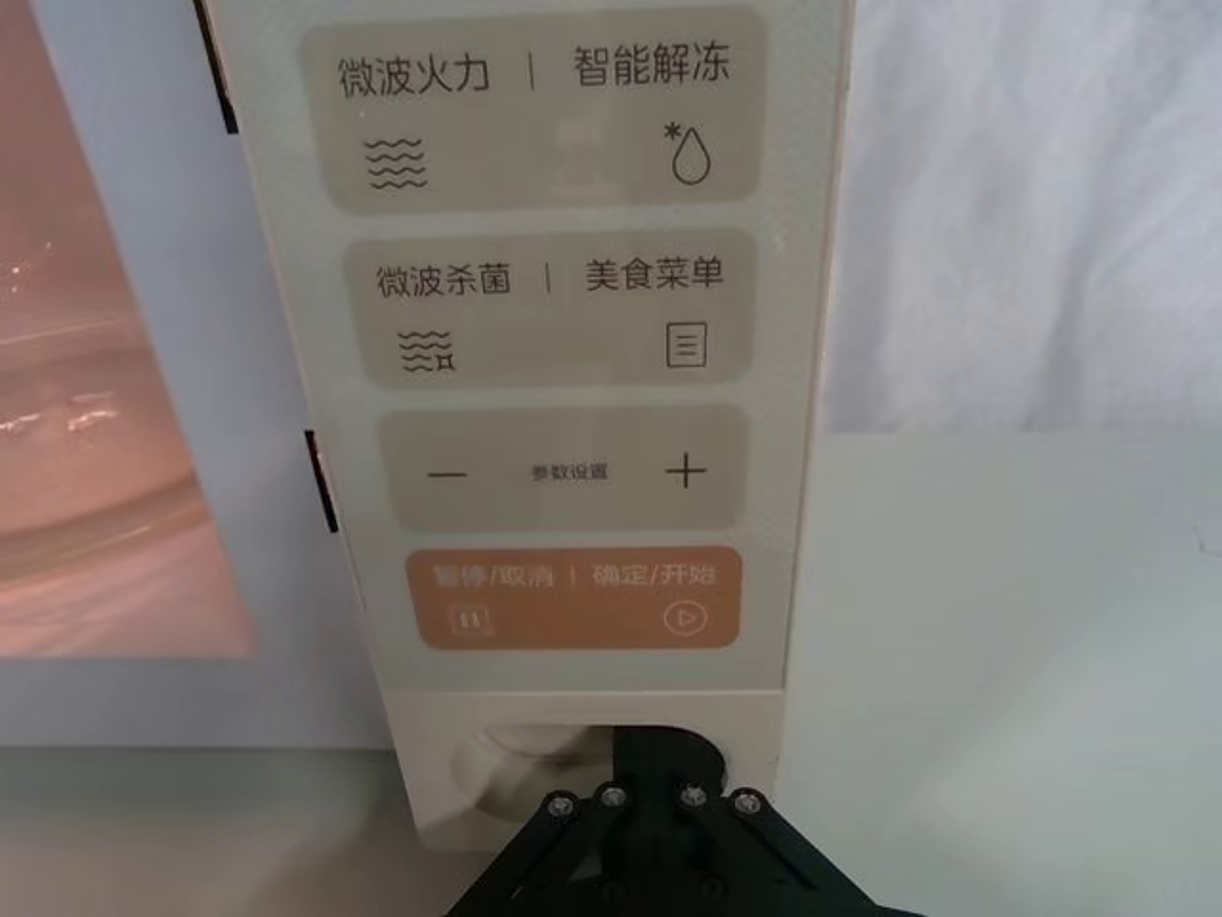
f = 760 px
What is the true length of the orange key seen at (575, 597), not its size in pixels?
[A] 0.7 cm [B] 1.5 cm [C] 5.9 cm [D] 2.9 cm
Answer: C
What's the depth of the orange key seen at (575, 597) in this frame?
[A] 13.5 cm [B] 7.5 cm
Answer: A
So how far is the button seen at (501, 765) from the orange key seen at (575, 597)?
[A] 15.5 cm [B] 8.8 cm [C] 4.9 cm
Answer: C
